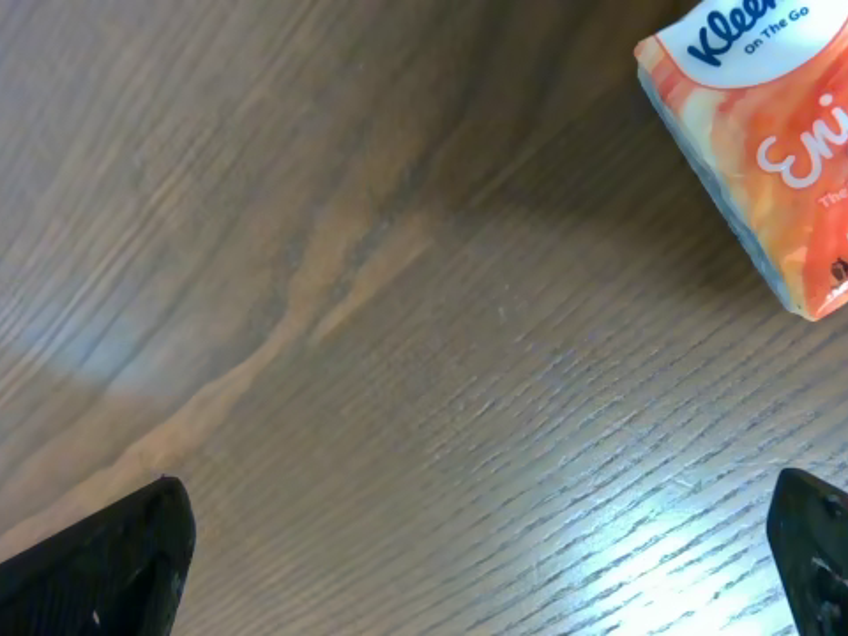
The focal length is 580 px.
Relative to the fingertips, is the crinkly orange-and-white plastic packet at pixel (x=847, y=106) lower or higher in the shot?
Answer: higher
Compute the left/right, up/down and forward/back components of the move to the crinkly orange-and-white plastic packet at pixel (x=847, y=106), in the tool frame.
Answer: 7.3cm right / 6.2cm up / 4.6cm forward
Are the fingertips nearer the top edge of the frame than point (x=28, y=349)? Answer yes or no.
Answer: no
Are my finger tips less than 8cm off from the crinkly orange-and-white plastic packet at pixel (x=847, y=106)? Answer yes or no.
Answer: no
